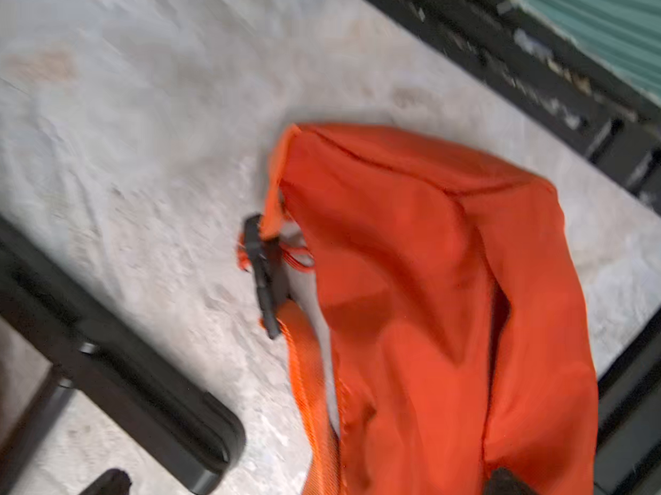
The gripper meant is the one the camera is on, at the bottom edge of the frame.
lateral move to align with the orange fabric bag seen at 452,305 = right: 7 cm
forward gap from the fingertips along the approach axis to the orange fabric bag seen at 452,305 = 9 cm
